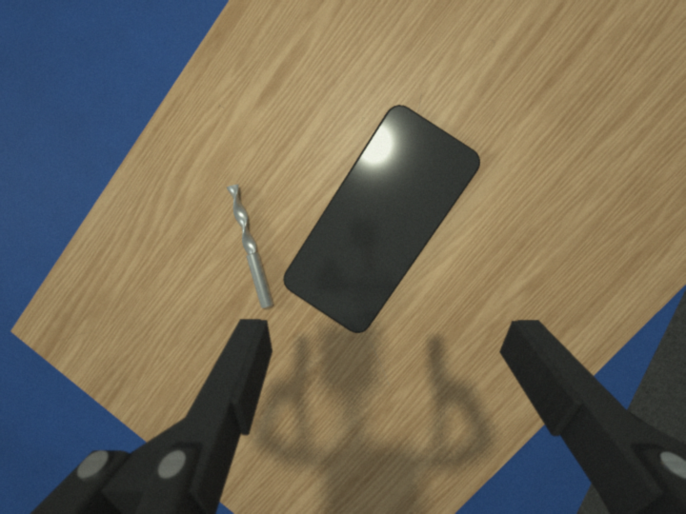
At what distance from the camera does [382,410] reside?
21.4 cm

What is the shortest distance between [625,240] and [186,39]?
34.7 cm

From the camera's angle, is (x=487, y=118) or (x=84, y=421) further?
(x=84, y=421)

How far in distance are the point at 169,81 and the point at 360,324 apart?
0.760 ft

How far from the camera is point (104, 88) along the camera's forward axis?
210 mm

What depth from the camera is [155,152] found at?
0.21 m

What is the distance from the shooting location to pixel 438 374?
209 millimetres

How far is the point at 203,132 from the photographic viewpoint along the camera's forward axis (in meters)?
0.21

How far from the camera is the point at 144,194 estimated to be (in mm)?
214

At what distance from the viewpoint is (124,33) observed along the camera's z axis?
205 mm

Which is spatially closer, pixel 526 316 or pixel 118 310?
pixel 526 316

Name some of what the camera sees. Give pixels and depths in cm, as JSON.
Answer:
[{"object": "phone", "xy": [381, 218], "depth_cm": 19.4}]

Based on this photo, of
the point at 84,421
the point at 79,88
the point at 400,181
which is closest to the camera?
the point at 400,181

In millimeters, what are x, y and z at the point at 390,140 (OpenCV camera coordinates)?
(32, -80, 189)

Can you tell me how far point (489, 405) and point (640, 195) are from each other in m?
0.18

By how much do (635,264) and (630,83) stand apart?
0.12 meters

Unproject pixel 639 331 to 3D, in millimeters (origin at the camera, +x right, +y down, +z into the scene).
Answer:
(213, 54, 197)

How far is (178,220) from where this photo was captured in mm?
213
